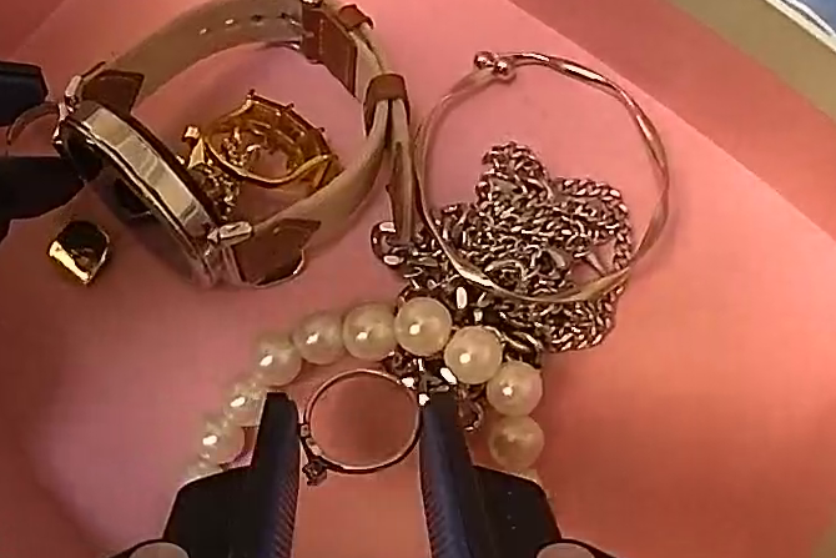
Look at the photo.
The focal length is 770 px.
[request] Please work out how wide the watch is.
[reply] 6.2cm
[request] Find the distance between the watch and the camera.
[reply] 12.3cm
